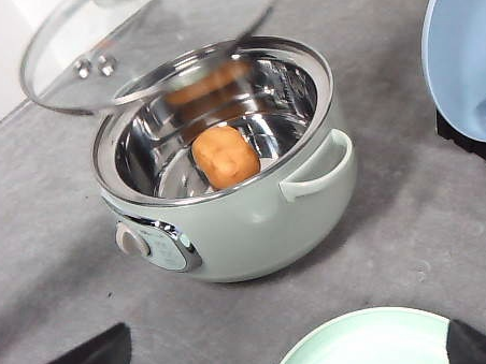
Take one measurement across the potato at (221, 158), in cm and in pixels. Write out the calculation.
Physical span ≈ 5.3 cm
Opposite edges: (203, 171), (245, 141)
Span in the image = √((245 - 203)² + (171 - 141)²) = 52 px
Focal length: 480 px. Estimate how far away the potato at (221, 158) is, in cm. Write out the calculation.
Depth = focal length · physical span / span in the image = 480 · 5.3 / 52 = 48.9 cm
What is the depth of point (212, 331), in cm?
46.4
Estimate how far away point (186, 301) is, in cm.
49.5
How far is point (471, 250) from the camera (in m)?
0.445
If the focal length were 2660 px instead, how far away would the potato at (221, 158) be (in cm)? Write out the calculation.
Depth = focal length · physical span / span in the image = 2660 · 5.3 / 52 = 271.1 cm
